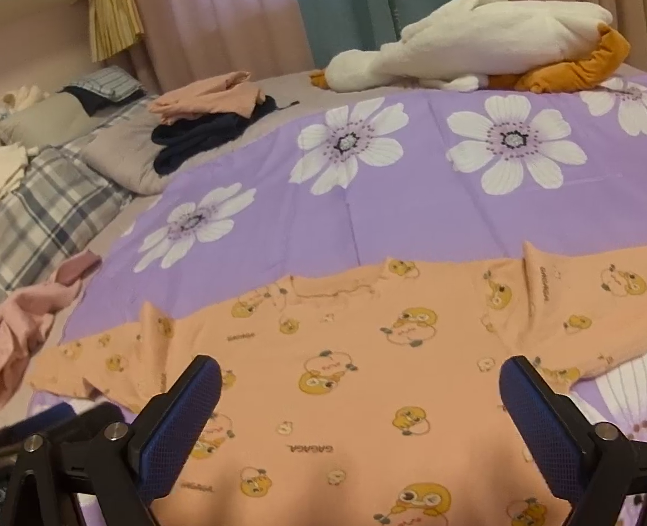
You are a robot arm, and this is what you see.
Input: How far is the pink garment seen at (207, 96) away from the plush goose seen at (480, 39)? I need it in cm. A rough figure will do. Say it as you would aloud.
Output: sixty-two centimetres
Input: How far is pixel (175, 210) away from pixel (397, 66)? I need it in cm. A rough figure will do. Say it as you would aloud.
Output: sixty-one centimetres
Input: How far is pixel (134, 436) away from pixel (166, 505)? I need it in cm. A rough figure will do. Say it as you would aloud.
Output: twenty-two centimetres
